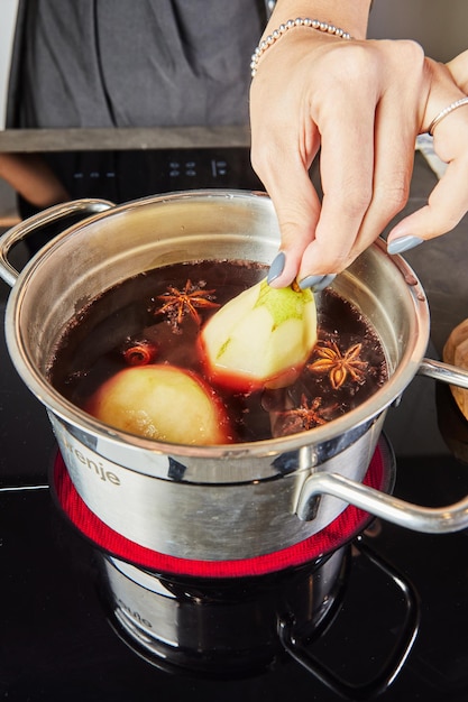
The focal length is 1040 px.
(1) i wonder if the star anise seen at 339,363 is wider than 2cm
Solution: Yes.
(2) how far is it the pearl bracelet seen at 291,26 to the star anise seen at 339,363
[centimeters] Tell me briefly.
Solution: Best guess: 19.8cm.
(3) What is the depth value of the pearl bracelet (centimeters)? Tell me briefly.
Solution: About 59.8cm from the camera.
